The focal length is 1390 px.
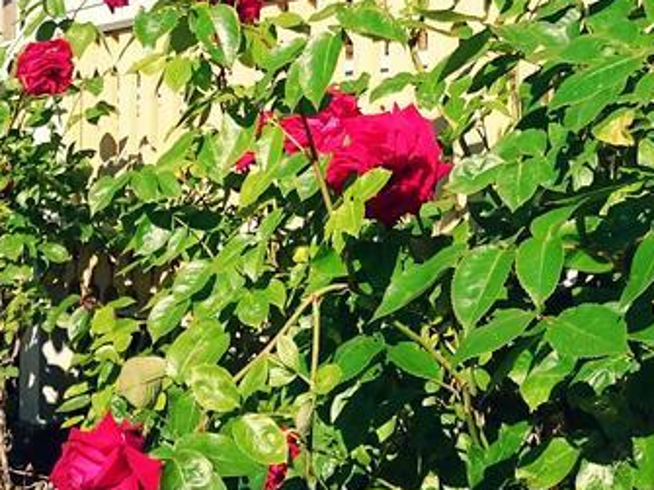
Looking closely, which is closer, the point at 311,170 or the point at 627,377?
the point at 627,377

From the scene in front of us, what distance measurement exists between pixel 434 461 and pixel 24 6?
7.95 feet

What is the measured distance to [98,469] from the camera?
172cm

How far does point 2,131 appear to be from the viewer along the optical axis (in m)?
4.28

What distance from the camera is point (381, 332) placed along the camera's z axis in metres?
1.98

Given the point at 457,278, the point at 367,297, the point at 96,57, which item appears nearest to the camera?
the point at 457,278

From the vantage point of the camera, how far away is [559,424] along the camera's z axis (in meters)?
2.25

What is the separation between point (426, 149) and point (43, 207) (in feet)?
8.34

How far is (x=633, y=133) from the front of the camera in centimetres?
188

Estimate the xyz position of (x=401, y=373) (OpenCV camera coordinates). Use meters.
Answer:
(0.11, 0.19, 2.05)

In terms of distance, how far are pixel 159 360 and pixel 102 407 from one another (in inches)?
8.7

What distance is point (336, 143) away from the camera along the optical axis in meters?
1.98

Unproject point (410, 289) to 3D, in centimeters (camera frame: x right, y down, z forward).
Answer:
(10, 5, 172)

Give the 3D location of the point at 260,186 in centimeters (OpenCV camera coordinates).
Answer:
(-10, -9, 206)

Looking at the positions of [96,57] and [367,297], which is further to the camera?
[96,57]

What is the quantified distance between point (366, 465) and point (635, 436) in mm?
685

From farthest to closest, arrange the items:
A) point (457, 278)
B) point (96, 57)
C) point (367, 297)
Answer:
1. point (96, 57)
2. point (367, 297)
3. point (457, 278)

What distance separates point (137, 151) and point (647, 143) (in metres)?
3.09

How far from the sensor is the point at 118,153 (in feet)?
15.9

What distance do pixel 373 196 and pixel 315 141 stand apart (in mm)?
240

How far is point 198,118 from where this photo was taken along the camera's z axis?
116 inches

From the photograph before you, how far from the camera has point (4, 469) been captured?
443cm
